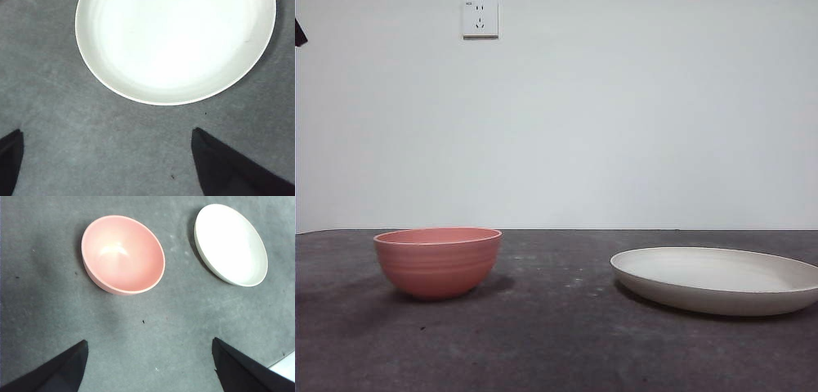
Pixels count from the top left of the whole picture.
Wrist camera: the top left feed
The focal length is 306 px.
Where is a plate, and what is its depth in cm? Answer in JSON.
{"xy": [175, 14], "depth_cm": 33.7}
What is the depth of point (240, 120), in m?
0.28
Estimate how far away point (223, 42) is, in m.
0.31
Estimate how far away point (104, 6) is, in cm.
35.9
